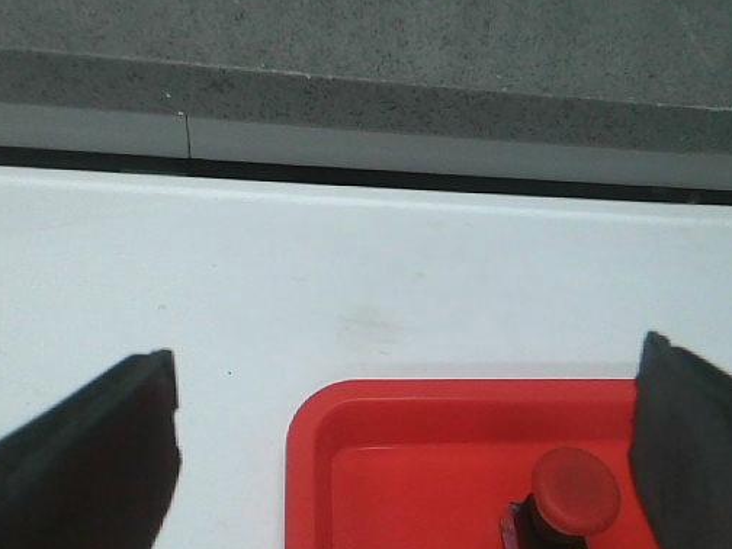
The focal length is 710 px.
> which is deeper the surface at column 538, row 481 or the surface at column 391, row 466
surface at column 391, row 466
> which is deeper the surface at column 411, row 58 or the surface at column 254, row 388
surface at column 411, row 58
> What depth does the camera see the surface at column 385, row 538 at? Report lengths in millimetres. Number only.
365
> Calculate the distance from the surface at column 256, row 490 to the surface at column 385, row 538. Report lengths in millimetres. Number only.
70
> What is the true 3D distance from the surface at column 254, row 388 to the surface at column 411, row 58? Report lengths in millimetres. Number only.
244
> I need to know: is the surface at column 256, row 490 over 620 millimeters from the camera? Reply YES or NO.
NO
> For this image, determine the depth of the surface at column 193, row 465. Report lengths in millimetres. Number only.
383
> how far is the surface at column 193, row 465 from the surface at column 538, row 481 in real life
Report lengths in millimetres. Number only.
178
